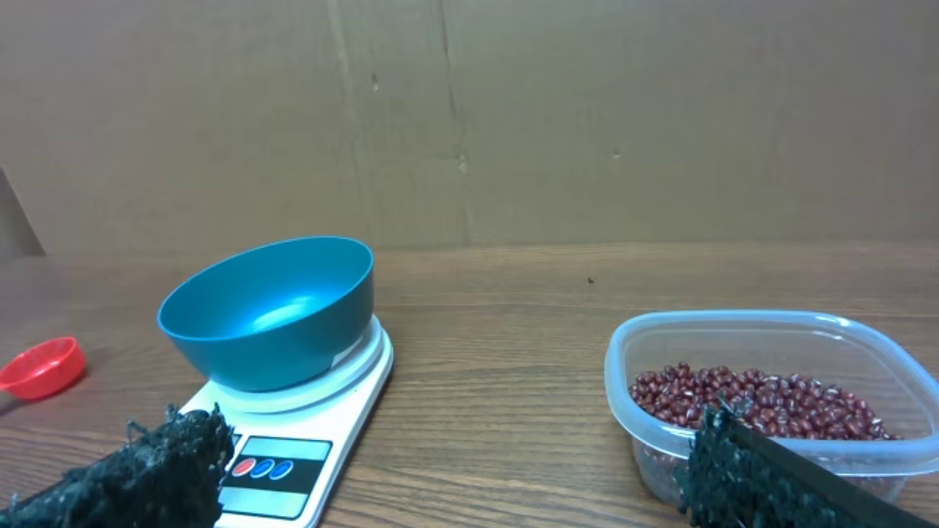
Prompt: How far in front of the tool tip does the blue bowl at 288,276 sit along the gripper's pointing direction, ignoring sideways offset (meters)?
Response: 0.336 meters

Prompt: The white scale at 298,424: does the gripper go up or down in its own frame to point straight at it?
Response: Down

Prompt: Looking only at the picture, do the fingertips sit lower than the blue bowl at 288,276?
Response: Yes

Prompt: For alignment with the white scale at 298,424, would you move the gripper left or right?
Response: Left

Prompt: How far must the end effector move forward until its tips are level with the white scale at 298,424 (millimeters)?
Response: 189 millimeters

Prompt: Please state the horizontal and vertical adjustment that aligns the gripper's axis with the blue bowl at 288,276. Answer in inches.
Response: 6.8 inches left, 5.2 inches down

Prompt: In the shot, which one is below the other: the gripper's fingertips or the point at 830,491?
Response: The point at 830,491

